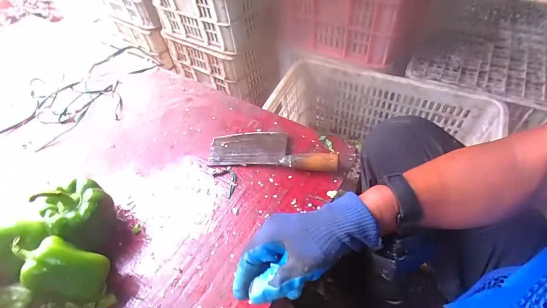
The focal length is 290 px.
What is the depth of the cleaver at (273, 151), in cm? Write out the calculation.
Endpoints: (210, 148), (338, 154)
Actual span: about 24.3 cm
Span in the image = sqrt((338 - 210)^2 + (154 - 148)^2) = 128 px
Distance = focal length * actual span / span in the image = 290 * 24.3 / 128 = 55.1 cm
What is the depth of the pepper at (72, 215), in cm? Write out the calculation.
Endpoints: (29, 201), (113, 201)
Actual span: about 13.0 cm
Span in the image = 113 - 29 = 84 px
Distance = focal length * actual span / span in the image = 290 * 13.0 / 84 = 44.9 cm
